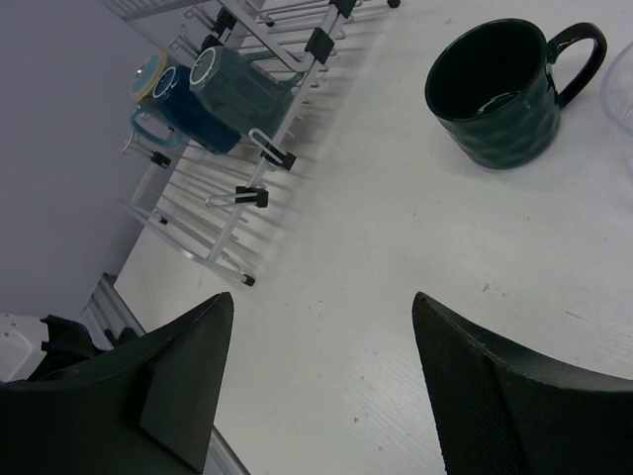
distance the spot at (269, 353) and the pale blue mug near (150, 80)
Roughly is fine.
About 395 mm.
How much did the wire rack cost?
The price of the wire rack cannot be determined from the photo.
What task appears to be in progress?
The gripper appears to be handling mugs at a drying rack, although whether it is loading or unloading them is unclear.
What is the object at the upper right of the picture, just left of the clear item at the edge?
It is a dark green mug with a handle.
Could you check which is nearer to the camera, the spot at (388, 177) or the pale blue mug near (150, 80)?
The closer one is the spot at (388, 177).
